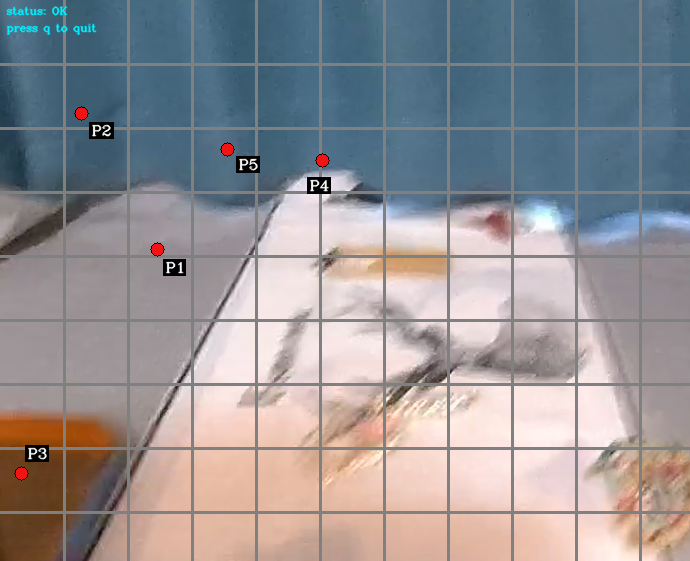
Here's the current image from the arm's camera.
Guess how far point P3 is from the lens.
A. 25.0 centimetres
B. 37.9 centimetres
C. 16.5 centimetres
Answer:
B
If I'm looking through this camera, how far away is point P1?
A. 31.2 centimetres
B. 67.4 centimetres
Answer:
B
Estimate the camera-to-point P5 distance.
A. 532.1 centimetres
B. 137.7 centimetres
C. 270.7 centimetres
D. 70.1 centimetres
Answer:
D
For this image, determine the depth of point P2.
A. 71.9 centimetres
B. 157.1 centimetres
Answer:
A
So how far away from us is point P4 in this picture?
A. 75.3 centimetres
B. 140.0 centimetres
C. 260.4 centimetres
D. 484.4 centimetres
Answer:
A
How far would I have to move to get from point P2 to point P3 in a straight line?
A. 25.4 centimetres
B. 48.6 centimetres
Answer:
B
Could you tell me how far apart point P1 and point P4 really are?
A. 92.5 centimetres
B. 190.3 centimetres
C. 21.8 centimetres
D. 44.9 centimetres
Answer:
C
